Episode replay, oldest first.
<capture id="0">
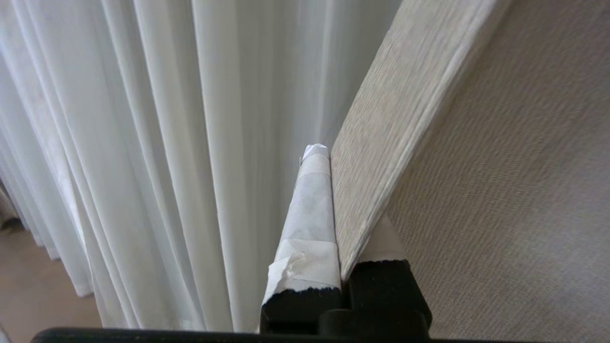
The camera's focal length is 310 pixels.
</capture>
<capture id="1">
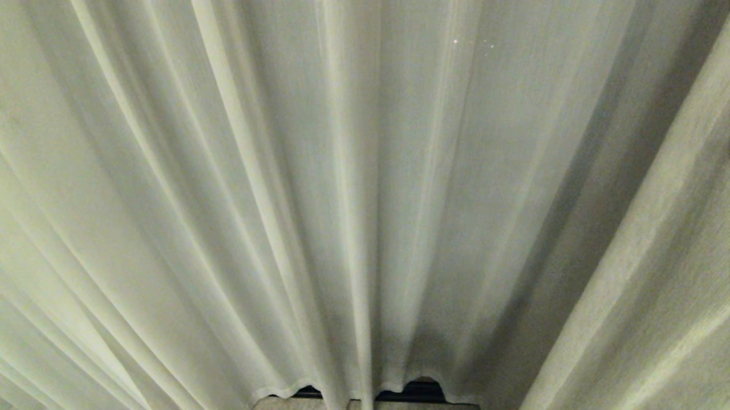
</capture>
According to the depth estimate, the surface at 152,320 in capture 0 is 4.0 ft from the camera.
